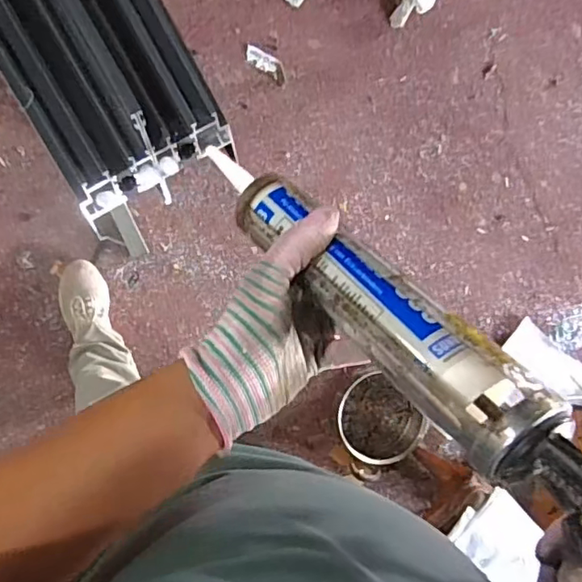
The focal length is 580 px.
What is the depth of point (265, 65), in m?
1.353
